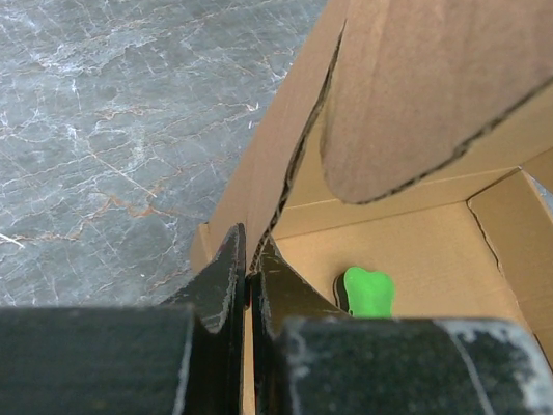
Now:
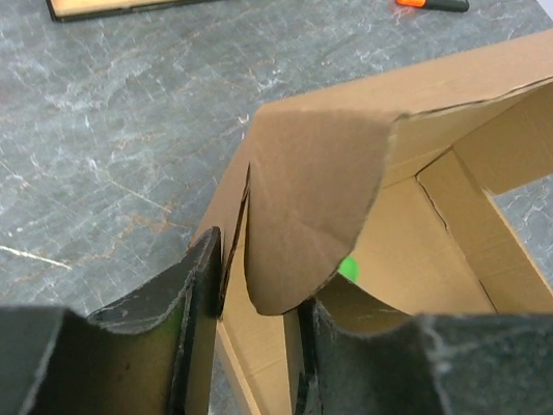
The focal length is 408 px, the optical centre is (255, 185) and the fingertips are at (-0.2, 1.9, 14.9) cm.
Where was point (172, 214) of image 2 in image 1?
[157, 199]
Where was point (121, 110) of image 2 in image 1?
[115, 79]
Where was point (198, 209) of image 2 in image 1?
[189, 197]
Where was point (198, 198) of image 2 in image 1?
[190, 185]
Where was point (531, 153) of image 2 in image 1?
out of view
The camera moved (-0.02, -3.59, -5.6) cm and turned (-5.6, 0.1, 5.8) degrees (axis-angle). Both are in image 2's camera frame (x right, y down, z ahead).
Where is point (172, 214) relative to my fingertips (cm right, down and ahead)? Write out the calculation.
Same point in image 1: (157, 199)
Lens distortion: small
With the camera's turn undone = (157, 199) rotated by (5.6, -0.1, -5.8) degrees = (156, 169)
Disparity in y = 169 - 214 = -45 px
Pixels from centre = 169 - 185 = -16 px
Depth = (focal length × move down - pixels from centre × move ahead) / disparity = (408 × (-3.59) - (-16) × (-5.6)) / (-45) = (-1464.72 - 89.6) / (-45) = -1554.32 / (-45) = 34.5 cm
Right of the camera = (x - centre x) × depth / focal length = (172 - 255) × 34.5 / 408 = -7.0 cm
Down from the camera = (y - centre y) × depth / focal length = (214 - 185) × 34.5 / 408 = 2.5 cm
From the fingertips = (right, down, depth) - fingertips = (-7.0, 2.5, 34.5) - (-0.2, 1.9, 14.9) = (-6.8, 0.6, 19.6) cm
Would the fingertips close on that exact spot? no
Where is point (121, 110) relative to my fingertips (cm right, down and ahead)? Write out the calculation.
Same point in image 1: (115, 79)
Lens distortion: small
With the camera's turn undone = (115, 79) rotated by (5.6, -0.1, -5.8) degrees = (98, 51)
Disparity in y = 51 - 110 = -59 px
Pixels from centre = 51 - 185 = -134 px
Depth = (focal length × move down - pixels from centre × move ahead) / disparity = (408 × (-3.59) - (-134) × (-5.6)) / (-59) = (-1464.72 - 750.4) / (-59) = -2215.12 / (-59) = 37.5 cm
Right of the camera = (x - centre x) × depth / focal length = (121 - 255) × 37.5 / 408 = -12.3 cm
Down from the camera = (y - centre y) × depth / focal length = (110 - 185) × 37.5 / 408 = -6.9 cm
From the fingertips = (right, down, depth) - fingertips = (-12.3, -6.9, 37.5) - (-0.2, 1.9, 14.9) = (-12.1, -8.8, 22.6) cm
Would the fingertips close on that exact spot? no
